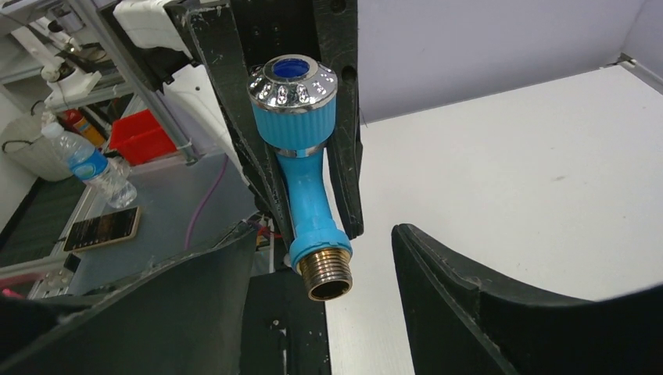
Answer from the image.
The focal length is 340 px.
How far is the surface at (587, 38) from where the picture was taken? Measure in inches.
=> 28.7in
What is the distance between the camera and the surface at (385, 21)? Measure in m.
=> 0.656m
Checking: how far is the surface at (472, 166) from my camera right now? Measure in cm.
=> 62.9cm
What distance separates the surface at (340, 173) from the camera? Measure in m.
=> 0.186m
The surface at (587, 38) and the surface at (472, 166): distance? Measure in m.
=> 0.422m
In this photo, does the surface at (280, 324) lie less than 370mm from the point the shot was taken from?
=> No
